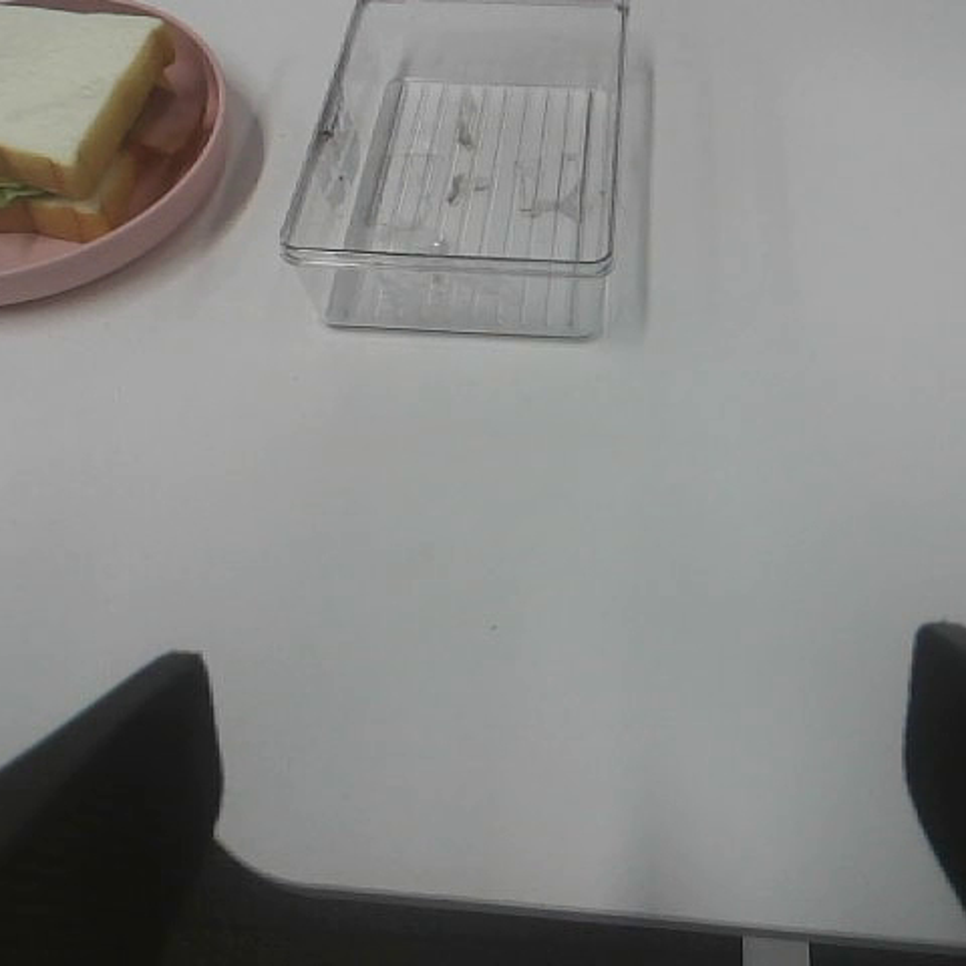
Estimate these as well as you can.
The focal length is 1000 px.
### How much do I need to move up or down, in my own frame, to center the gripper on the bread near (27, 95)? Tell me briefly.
Nudge it 2.2 inches up.

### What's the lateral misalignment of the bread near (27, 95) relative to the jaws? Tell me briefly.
Roughly 8.7 inches to the left for the bread near (27, 95).

